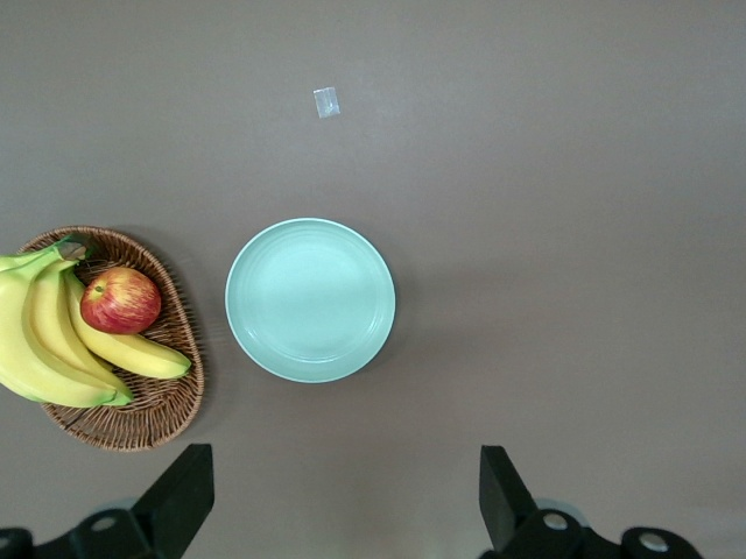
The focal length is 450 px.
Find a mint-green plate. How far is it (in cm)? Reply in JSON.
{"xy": [309, 299], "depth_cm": 54.5}
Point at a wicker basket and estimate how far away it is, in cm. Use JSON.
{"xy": [176, 397], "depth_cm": 55.8}
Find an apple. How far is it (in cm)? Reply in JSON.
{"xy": [120, 299], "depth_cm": 46.8}
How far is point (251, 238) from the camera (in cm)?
53.4
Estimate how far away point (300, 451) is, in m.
0.591
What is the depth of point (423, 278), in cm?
54.6
